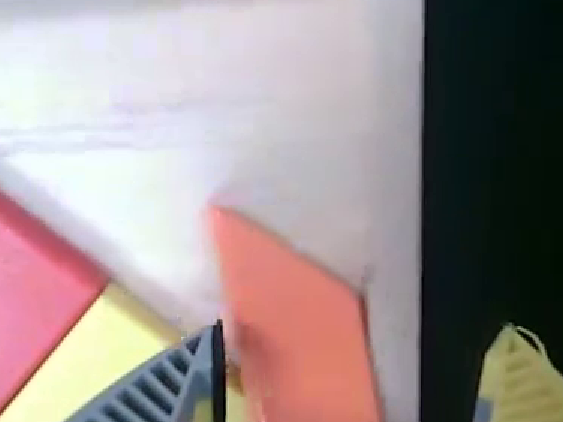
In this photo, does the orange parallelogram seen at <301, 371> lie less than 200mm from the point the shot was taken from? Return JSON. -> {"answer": true}
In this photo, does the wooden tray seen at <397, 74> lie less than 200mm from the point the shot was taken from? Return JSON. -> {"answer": true}
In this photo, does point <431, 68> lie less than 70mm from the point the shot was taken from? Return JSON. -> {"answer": false}
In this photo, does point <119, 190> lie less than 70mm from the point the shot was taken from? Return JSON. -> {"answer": false}
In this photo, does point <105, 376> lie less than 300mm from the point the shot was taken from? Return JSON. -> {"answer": true}
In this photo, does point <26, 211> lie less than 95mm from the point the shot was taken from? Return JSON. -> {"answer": false}
